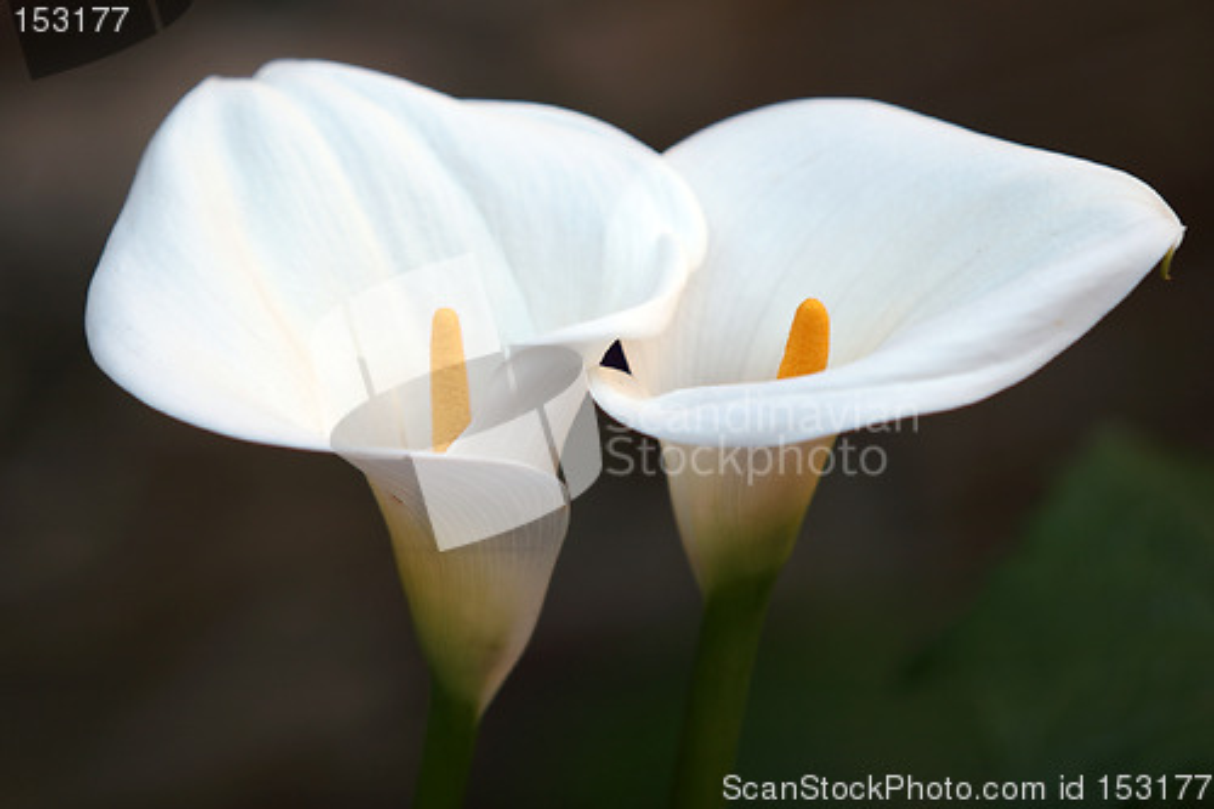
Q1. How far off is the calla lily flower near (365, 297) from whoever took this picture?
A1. about 45.0 cm

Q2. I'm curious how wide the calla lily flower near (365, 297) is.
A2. about 11.7 cm

